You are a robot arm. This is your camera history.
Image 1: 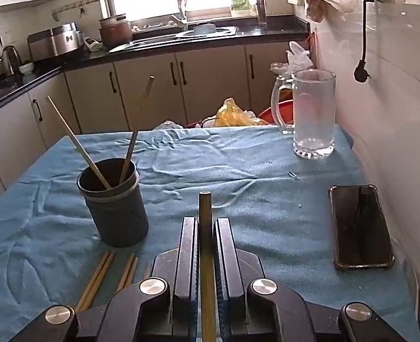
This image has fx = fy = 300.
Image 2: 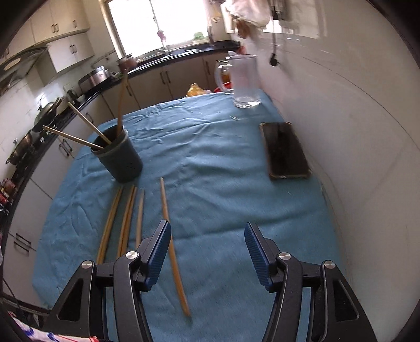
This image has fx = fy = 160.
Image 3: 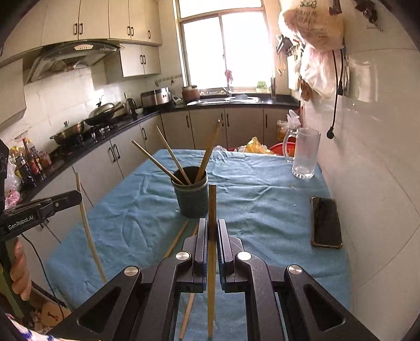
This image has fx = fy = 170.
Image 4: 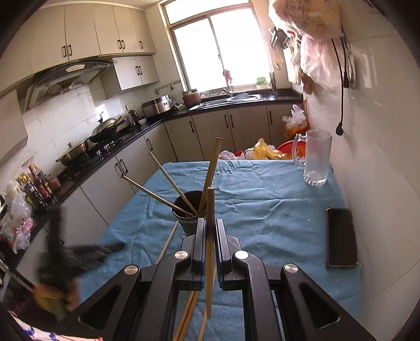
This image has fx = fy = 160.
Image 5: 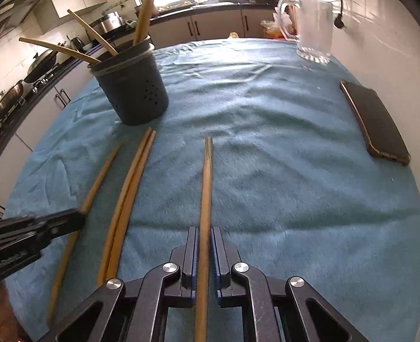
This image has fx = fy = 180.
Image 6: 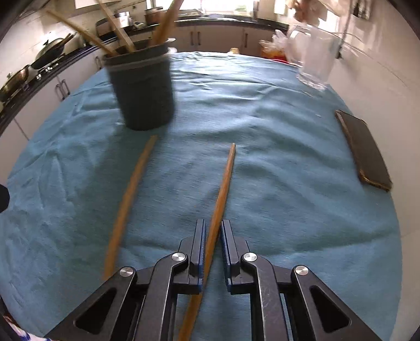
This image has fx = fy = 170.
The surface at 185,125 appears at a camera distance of 8 inches.
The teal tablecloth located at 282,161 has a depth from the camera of 7 inches.
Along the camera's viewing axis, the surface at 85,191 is 6 inches out.
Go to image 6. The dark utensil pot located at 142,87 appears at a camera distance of 6 inches.
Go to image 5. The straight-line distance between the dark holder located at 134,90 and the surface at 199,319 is 9 inches.
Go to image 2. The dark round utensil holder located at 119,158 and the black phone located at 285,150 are 12 inches apart.
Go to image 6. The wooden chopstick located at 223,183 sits 6 inches from the camera.
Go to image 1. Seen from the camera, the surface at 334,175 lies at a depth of 19 inches.
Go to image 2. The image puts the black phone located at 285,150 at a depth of 11 inches.
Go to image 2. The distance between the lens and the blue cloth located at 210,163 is 12 inches.
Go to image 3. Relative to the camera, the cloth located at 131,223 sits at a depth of 15 inches.
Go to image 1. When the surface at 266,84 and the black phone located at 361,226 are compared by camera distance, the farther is the surface at 266,84.
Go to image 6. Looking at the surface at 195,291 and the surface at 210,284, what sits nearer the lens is the surface at 195,291.
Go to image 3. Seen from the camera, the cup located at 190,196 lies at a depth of 14 inches.
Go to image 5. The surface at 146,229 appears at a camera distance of 5 inches.
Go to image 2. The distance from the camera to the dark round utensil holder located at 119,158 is 11 inches.
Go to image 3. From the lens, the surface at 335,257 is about 9 inches away.
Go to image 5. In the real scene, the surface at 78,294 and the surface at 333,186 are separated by 10 inches, point to point.
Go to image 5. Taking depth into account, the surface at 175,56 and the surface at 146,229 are 16 inches apart.
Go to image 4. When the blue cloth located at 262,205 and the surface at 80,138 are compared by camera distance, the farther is the surface at 80,138.
